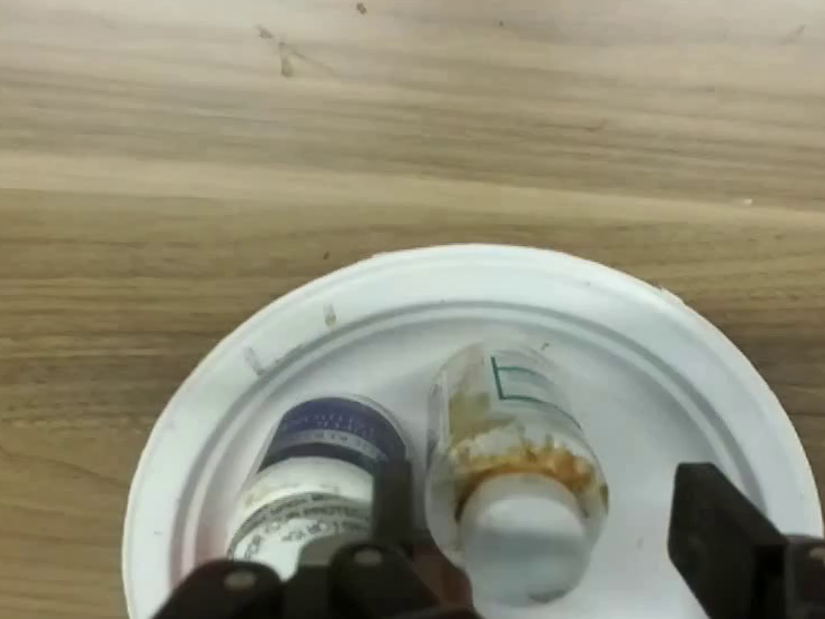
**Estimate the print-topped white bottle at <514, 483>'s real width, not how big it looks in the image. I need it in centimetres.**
3.9 centimetres

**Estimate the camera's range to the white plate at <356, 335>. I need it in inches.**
9.4 inches

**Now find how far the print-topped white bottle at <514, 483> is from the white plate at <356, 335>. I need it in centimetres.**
8.5 centimetres

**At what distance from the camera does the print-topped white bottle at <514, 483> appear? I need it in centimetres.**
17.1 centimetres

